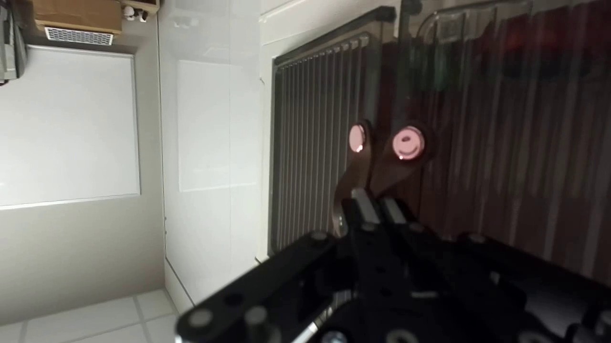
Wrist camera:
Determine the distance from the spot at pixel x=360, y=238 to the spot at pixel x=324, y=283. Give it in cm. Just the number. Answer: 2.0
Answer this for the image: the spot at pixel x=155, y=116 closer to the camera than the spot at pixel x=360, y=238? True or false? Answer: false
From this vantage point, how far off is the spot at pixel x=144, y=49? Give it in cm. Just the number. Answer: 208.9
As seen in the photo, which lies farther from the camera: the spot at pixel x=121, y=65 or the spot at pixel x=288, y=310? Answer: spot at pixel x=121, y=65
